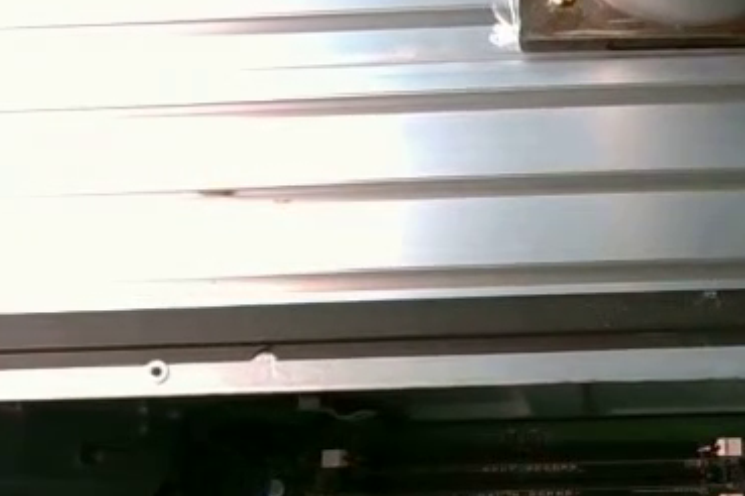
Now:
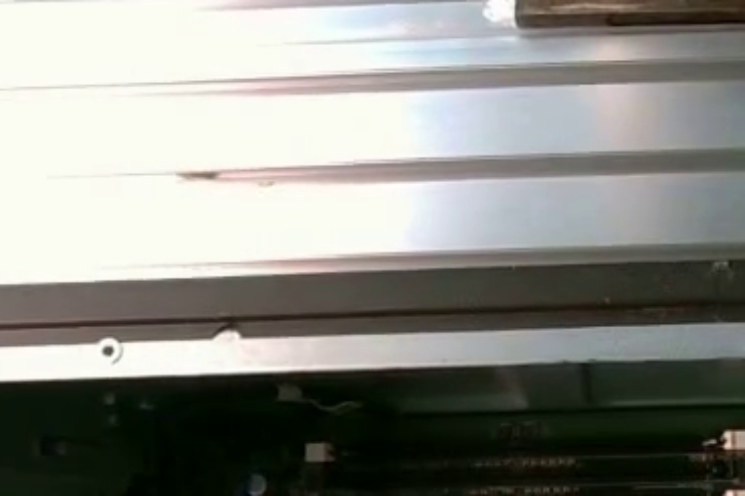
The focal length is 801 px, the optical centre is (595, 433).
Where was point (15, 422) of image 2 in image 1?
[58, 433]
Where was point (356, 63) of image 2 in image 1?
[367, 86]
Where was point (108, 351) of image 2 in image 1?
[156, 372]
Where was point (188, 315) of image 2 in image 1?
[227, 340]
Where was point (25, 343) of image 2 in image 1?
[80, 366]
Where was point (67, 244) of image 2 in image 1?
[93, 259]
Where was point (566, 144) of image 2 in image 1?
[568, 163]
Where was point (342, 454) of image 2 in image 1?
[356, 459]
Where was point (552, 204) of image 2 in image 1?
[554, 221]
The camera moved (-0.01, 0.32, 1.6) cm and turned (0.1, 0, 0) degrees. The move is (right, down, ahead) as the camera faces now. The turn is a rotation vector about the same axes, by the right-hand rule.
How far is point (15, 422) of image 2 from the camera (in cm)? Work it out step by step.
In image 1: (58, 433)
Lens distortion: too large to triangulate
Depth by eye: about 20.1 cm
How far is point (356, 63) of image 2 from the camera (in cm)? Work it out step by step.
In image 1: (367, 86)
Lens distortion: small
Without the rotation = (367, 86) rotated by (-0.1, 0, 0) degrees = (367, 88)
Shift in y = 88 - 63 = 25 px
Pixels from centre = 88 - 433 = -345 px
Depth = (focal length * move down - pixels from centre * move ahead) / shift = (801 * 0.32 - (-345) * 1.6) / 25 = (256.32 - (-552)) / 25 = 808.32 / 25 = 32.3 cm
